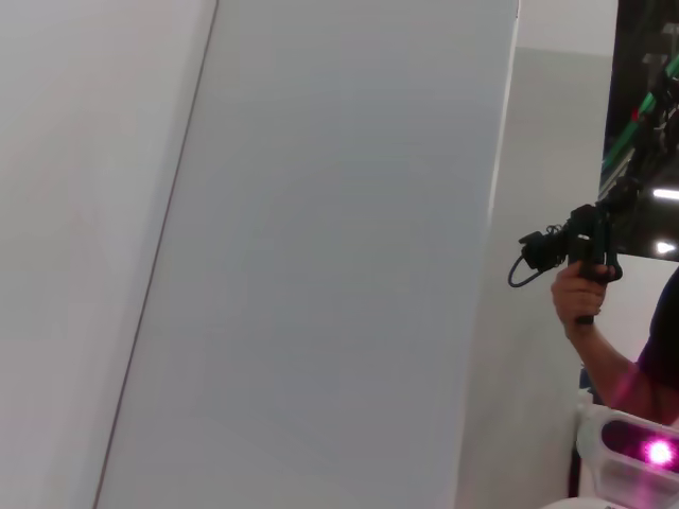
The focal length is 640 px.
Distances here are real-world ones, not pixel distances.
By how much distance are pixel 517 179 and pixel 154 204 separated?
1.034 meters

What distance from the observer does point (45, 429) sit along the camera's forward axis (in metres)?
0.644

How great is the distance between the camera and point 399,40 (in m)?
0.795

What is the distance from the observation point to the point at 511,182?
5.174 ft

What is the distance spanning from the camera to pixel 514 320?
149.6 cm

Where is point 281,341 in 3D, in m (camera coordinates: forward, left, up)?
(0.752, 0.059, -0.099)

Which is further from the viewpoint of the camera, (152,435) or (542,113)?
(542,113)

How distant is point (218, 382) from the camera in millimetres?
755

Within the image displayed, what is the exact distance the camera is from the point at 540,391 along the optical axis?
145.2 cm

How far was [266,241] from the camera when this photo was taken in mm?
782

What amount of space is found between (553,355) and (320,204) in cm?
90.1

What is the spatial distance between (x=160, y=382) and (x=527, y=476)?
96.5 cm

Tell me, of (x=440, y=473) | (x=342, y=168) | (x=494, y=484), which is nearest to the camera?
(x=440, y=473)

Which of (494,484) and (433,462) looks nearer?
(433,462)

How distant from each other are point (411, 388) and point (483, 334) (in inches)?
32.85

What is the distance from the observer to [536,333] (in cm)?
148.0

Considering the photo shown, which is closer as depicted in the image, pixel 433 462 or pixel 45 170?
pixel 45 170

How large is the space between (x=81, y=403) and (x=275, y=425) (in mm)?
211

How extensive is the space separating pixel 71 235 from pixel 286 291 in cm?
24.6

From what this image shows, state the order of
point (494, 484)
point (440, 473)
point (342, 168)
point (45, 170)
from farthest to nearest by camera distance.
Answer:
1. point (494, 484)
2. point (342, 168)
3. point (440, 473)
4. point (45, 170)

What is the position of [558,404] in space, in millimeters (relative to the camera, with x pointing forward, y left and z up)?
(1439, -499, -326)

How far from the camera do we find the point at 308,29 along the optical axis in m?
0.825

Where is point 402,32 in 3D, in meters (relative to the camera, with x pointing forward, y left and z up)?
(0.797, -0.086, 0.276)
